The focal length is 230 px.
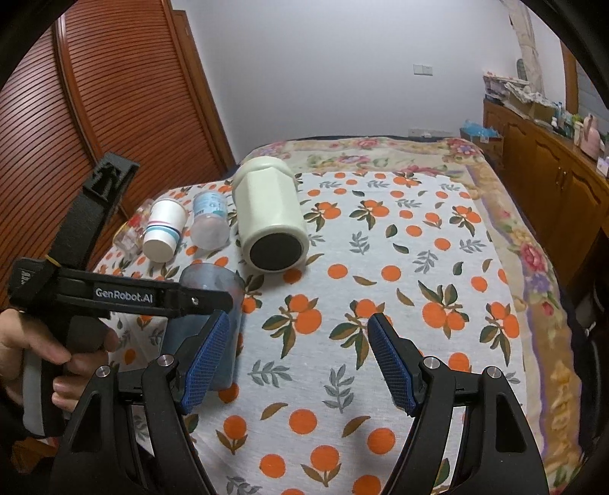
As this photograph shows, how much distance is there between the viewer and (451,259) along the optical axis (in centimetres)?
21.8

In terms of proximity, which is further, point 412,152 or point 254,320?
point 412,152

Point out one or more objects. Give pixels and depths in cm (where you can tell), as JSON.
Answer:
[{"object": "big cream faceted cup", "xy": [272, 221], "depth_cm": 21.4}, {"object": "white striped paper cup", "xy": [164, 232], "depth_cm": 29.6}, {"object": "blue cup", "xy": [212, 276], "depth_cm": 19.2}, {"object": "glass", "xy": [129, 232]}, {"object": "wooden sideboard", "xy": [551, 178]}, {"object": "clear plastic jar", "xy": [209, 221]}]

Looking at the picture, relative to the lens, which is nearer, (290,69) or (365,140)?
(365,140)

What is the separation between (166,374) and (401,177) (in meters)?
0.405

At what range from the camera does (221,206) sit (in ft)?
1.027

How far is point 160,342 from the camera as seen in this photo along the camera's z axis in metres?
0.216

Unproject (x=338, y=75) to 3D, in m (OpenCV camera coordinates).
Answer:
(0.335, -1.493, 1.548)

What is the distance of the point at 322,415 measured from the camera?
0.145 m

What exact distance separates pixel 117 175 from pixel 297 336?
7.59 inches

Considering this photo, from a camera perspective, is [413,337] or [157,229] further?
[157,229]

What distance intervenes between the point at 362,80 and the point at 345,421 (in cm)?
215.6

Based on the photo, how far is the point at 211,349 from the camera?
0.282 ft

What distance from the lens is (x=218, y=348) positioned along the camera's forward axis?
9.4 centimetres

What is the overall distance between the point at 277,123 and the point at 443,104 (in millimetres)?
1571

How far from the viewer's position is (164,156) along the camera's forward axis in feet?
3.025

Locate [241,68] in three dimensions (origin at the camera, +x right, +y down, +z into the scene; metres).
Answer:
(-0.530, -1.713, 1.634)

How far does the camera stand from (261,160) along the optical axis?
280 mm
